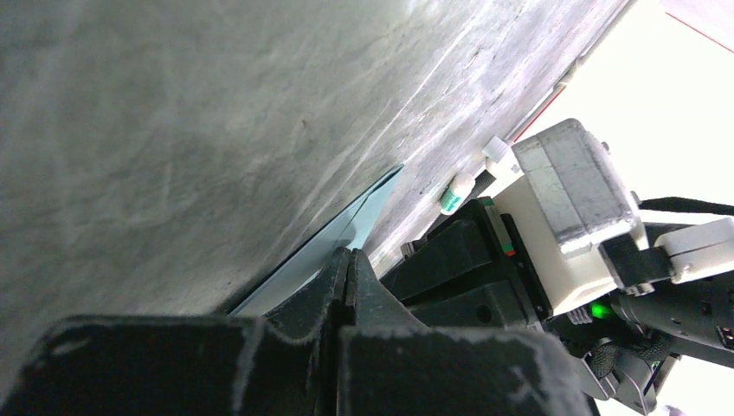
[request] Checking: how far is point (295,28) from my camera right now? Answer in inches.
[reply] 1.6 in.
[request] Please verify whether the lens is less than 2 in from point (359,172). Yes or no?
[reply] No.
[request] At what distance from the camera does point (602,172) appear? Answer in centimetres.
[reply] 11.7 cm.
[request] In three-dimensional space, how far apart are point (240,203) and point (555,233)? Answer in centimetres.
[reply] 10.1 cm.
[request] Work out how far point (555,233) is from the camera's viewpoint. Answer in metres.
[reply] 0.119 m.
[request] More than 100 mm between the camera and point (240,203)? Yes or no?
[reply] No.
